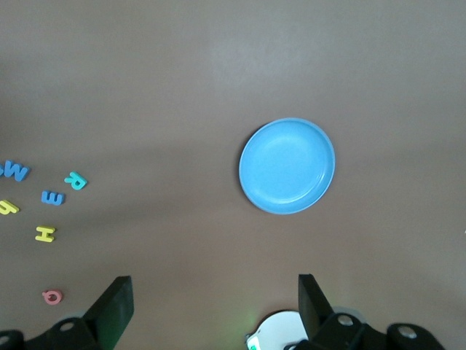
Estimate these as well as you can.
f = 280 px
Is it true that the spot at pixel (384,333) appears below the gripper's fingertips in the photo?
Yes.
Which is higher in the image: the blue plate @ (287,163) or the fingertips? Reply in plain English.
In the image, the blue plate @ (287,163) appears higher than the fingertips.
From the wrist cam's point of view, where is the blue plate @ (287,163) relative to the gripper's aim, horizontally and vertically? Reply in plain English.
The in-plane displacement between the gripper axis and the blue plate @ (287,163) amounts to 12.3 cm right and 3.7 cm up.
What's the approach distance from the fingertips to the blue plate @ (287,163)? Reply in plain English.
Ignoring sideways offset, the blue plate @ (287,163) is ahead of the fingertips along the gripper's axis by 42.4 cm.
